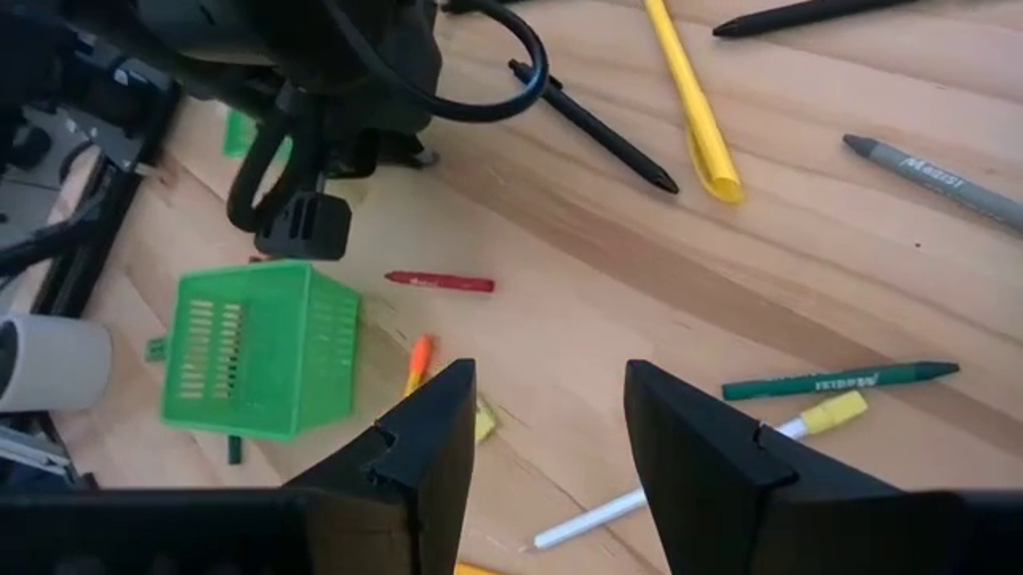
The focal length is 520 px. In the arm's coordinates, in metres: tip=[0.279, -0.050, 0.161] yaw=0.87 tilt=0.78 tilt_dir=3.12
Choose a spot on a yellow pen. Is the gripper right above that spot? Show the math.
Yellow pen: pixel (708, 152)
Going straight down, the gripper lands at: (715, 396)
Offset right in the picture ≈ 0.010 m
Offset up in the picture ≈ 0.121 m
Picture right, in the arm's axes = (cos(yaw), sin(yaw)) = (cos(0.87), sin(0.87)) = (0.645, 0.764)
Picture up, in the arm's axes = (-sin(yaw), cos(yaw)) = (-0.764, 0.645)
Move = offset right × picture right + offset up × picture up = 0.010 × (0.645, 0.764) + 0.121 × (-0.764, 0.645) = (-0.086, 0.086) m
New position = tip + move = (0.279, -0.050) + (-0.086, 0.086) = (0.193, 0.036) m
Distance to move = √((-0.086)² + 0.086²) = 0.122 m
Lined up (within 0.02 m)? 0.122 ≥ 0.02, so no
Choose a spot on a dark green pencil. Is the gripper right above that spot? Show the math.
Dark green pencil: pixel (897, 374)
Going straight down, the gripper lands at: (715, 396)
Offset right in the picture ≈ 0.073 m
Offset up in the picture ≈ 0.008 m
Picture right, in the arm's axes = (cos(yaw), sin(yaw)) = (cos(0.87), sin(0.87)) = (0.645, 0.764)
Picture up, in the arm's axes = (-sin(yaw), cos(yaw)) = (-0.764, 0.645)
Move = offset right × picture right + offset up × picture up = 0.073 × (0.645, 0.764) + 0.008 × (-0.764, 0.645) = (0.041, 0.061) m
New position = tip + move = (0.279, -0.050) + (0.041, 0.061) = (0.320, 0.011) m
Distance to move = √(0.041² + 0.061²) = 0.073 m
Lined up (within 0.02 m)? 0.073 ≥ 0.02, so no
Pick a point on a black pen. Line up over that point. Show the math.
Black pen: pixel (587, 122)
Going straight down, the gripper lands at: (715, 396)
Offset right in the picture ≈ -0.055 m
Offset up in the picture ≈ 0.158 m
Picture right, in the arm's axes = (cos(yaw), sin(yaw)) = (cos(0.87), sin(0.87)) = (0.645, 0.764)
Picture up, in the arm's axes = (-sin(yaw), cos(yaw)) = (-0.764, 0.645)
Move = offset right × picture right + offset up × picture up = -0.055 × (0.645, 0.764) + 0.158 × (-0.764, 0.645) = (-0.156, 0.060) m
New position = tip + move = (0.279, -0.050) + (-0.156, 0.060) = (0.123, 0.010) m
Distance to move = √((-0.156)² + 0.060²) = 0.167 m
Lined up already (within 0.02 m)? 0.167 ≥ 0.02, so no
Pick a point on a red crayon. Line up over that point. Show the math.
Red crayon: pixel (432, 280)
Going straight down, the gripper lands at: (715, 396)
Offset right in the picture ≈ -0.167 m
Offset up in the picture ≈ 0.077 m
Picture right, in the arm's axes = (cos(yaw), sin(yaw)) = (cos(0.87), sin(0.87)) = (0.645, 0.764)
Picture up, in the arm's axes = (-sin(yaw), cos(yaw)) = (-0.764, 0.645)
Move = offset right × picture right + offset up × picture up = -0.167 × (0.645, 0.764) + 0.077 × (-0.764, 0.645) = (-0.167, -0.078) m
New position = tip + move = (0.279, -0.050) + (-0.167, -0.078) = (0.112, -0.128) m
Distance to move = √((-0.167)² + (-0.078)²) = 0.184 m
Lined up already (within 0.02 m)? 0.184 ≥ 0.02, so no
